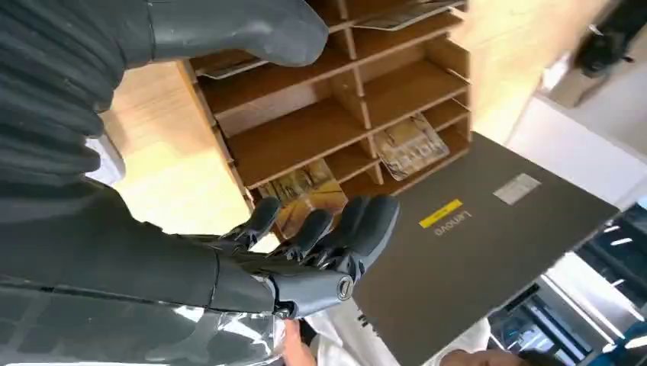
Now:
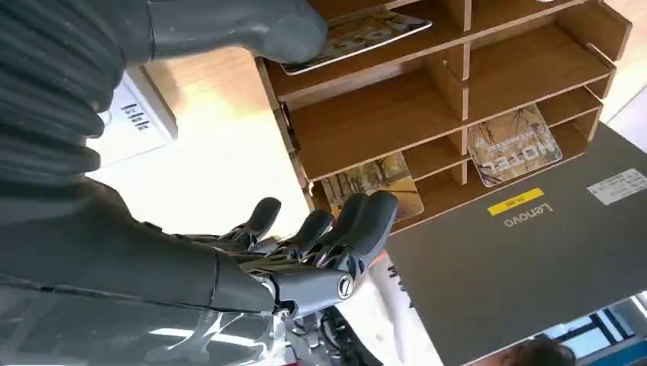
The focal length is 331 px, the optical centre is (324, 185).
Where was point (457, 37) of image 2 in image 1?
[347, 63]
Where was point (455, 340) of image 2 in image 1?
[410, 345]
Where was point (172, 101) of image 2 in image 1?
[119, 144]
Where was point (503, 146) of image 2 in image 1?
[403, 148]
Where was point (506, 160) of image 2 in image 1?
[408, 158]
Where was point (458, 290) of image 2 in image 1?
[406, 299]
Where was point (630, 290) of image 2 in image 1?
[540, 269]
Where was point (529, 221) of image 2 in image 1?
[456, 228]
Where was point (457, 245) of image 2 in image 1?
[399, 260]
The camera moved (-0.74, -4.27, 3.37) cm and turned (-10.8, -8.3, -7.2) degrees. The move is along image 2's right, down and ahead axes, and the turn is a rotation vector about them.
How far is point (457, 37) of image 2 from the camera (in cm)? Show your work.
Same point in image 1: (347, 63)
Lens distortion: small
Corrected for the turn = (347, 63) rotated by (10.8, 8.3, 7.2) degrees = (422, -11)
Disparity in y = -11 - 37 = -48 px
Pixels from centre = -11 - 185 = -196 px
Depth = (focal length · move down - pixels from centre · move ahead) / disparity = (331 · (-4.27) - (-196) · 3.37) / (-48) = (-1413.37 - (-660.52)) / (-48) = -752.85 / (-48) = 15.7 cm
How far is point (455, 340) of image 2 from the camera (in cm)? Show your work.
Same point in image 1: (410, 345)
Lens distortion: small
Corrected for the turn = (410, 345) rotated by (10.8, 8.3, 7.2) degrees = (438, 291)
Disparity in y = 291 - 340 = -49 px
Pixels from centre = 291 - 185 = 106 px
Depth = (focal length · move down - pixels from centre · move ahead) / disparity = (331 · (-4.27) - 106 · 3.37) / (-49) = (-1413.37 - 357.22) / (-49) = -1770.59 / (-49) = 36.1 cm
